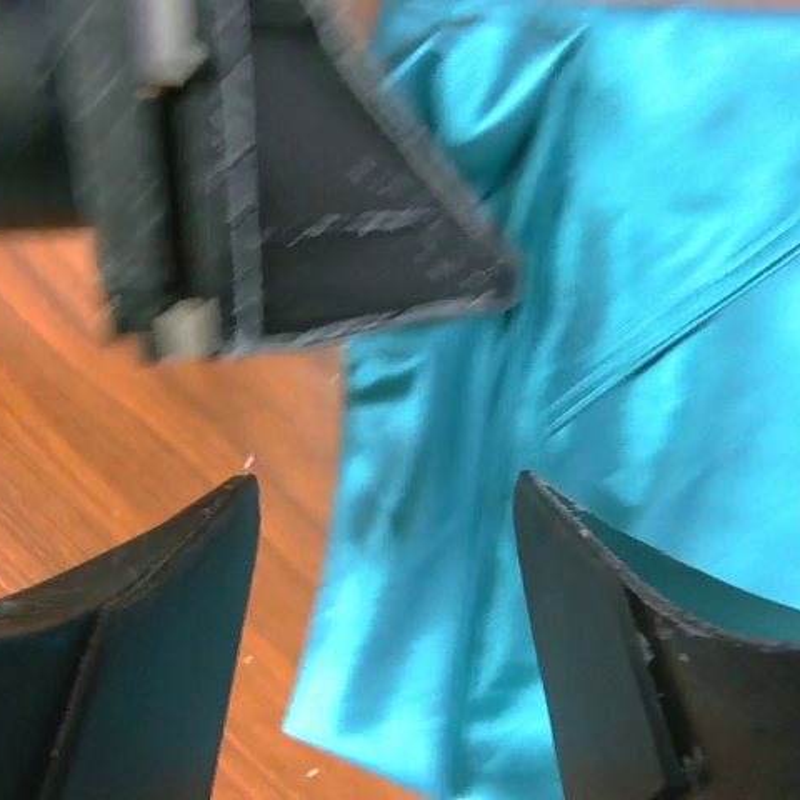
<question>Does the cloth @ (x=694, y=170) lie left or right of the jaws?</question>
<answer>right</answer>
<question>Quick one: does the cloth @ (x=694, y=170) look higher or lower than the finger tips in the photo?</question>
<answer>higher</answer>
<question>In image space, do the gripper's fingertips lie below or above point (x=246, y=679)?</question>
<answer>above</answer>
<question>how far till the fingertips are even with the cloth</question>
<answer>0.069 m</answer>
